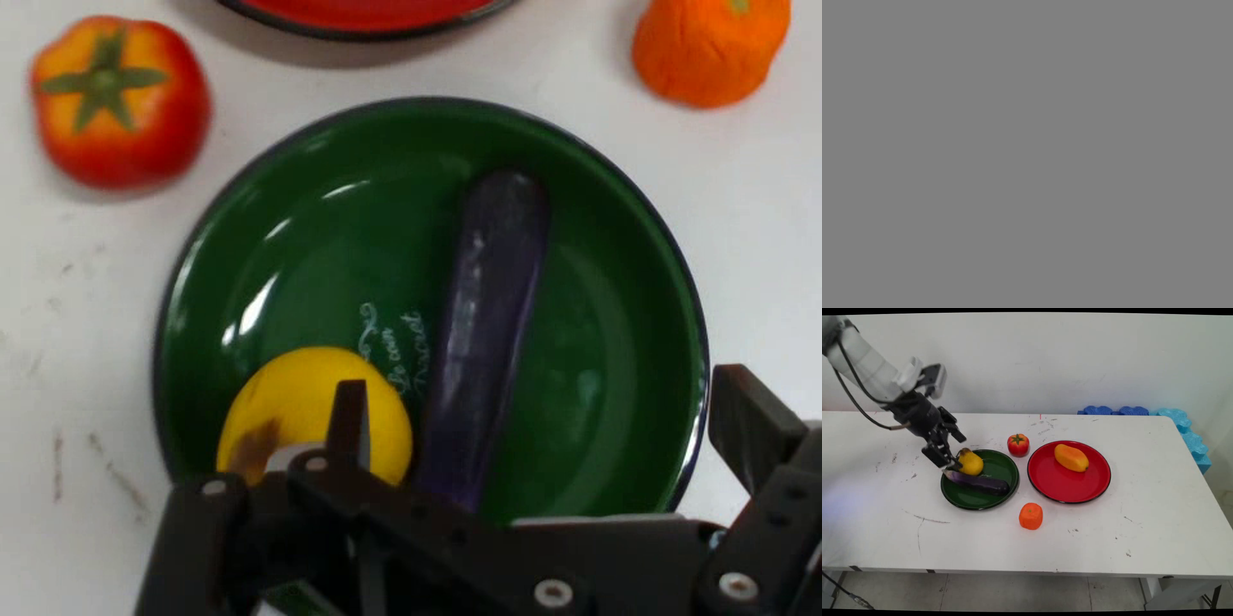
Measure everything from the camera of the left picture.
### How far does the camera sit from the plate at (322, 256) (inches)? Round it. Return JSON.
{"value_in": 14}

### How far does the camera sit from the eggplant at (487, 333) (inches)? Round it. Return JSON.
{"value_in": 12}

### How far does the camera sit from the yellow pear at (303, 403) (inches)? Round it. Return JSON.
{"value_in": 11}

